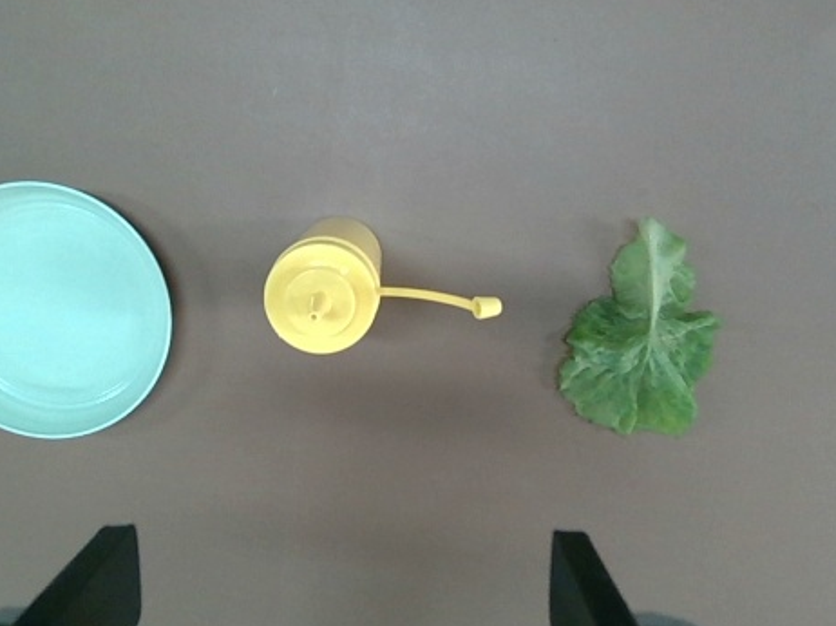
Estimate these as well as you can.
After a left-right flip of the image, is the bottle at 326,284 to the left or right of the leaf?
right

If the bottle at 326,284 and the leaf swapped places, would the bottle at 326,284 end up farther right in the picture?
yes

